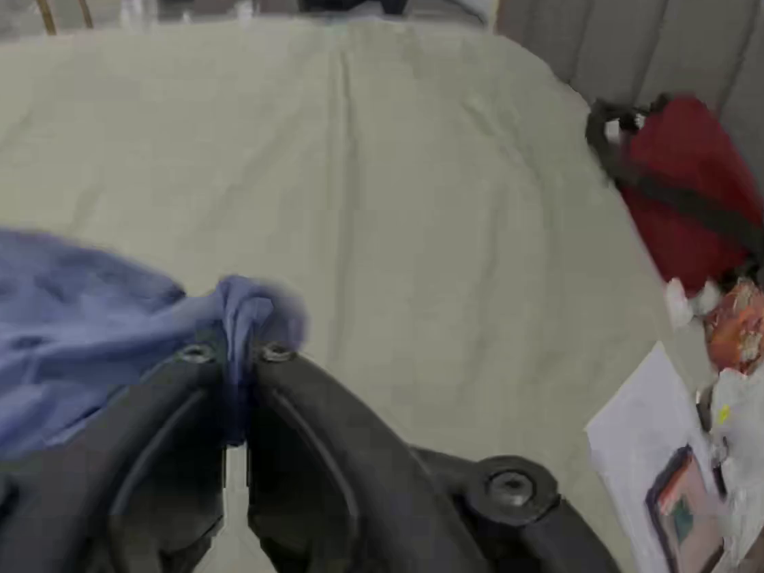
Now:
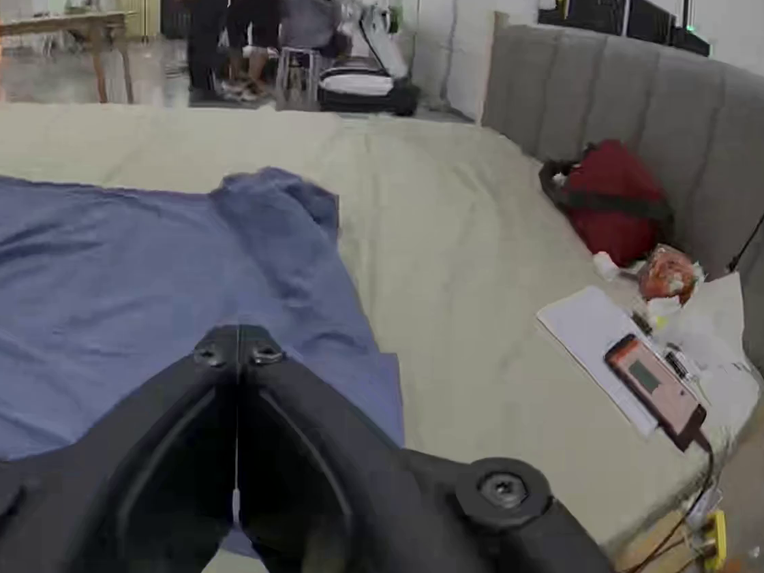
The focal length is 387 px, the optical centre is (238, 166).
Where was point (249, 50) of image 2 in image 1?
out of view
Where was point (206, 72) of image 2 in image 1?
out of view
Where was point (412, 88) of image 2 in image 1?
out of view
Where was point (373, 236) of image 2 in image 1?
[342, 268]
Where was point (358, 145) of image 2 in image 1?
[334, 69]
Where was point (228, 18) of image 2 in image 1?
out of view
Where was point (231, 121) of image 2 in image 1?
[164, 44]
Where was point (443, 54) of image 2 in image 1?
out of view
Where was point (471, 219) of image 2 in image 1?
[500, 211]
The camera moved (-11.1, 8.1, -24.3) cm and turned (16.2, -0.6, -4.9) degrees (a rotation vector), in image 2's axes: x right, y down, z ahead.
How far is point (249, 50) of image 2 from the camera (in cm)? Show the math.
In image 1: out of view, so can't triangulate
Depth ≈ 312.0 cm
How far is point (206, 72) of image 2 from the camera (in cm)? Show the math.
In image 1: out of view, so can't triangulate
Depth ≈ 315.7 cm
